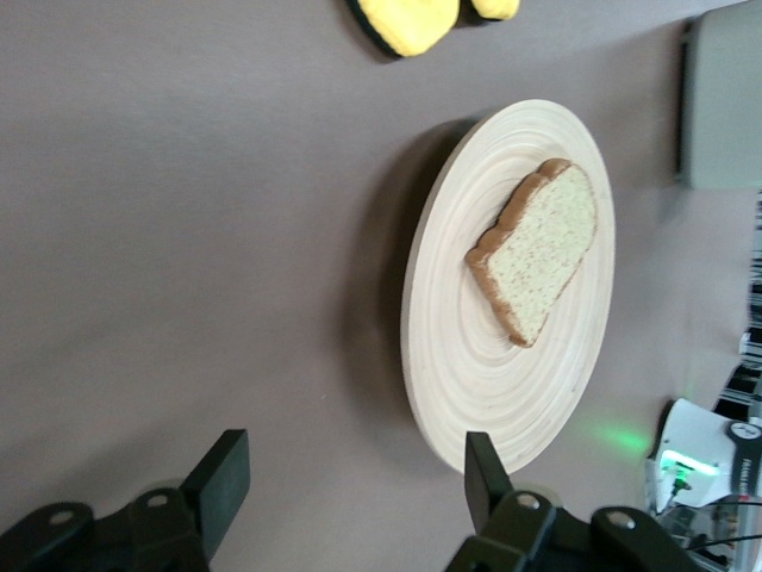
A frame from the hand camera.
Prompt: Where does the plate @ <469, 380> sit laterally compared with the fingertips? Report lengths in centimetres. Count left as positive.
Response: -7.7

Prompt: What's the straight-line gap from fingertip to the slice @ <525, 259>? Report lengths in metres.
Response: 0.250

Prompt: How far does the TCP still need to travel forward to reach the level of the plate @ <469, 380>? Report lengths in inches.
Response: 7.9

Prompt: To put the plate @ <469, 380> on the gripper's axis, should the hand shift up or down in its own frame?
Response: down

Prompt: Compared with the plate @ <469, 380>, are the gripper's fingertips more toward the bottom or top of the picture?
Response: bottom

